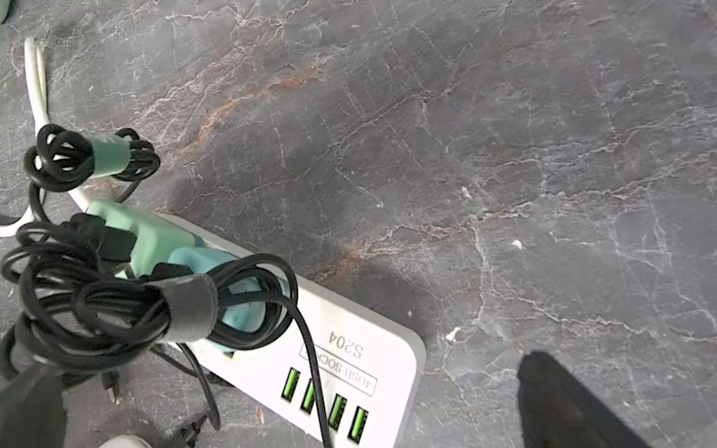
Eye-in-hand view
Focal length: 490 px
larger camera distance point <423, 406> or point <128, 98> = Point <128, 98>
sensor-to-point <545, 252> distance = 24.0 centimetres
point <5, 416> depth from viewpoint = 7.8 centimetres
point <618, 444> camera distance = 8.4 centimetres
point <12, 446> distance from viewpoint = 8.1 centimetres
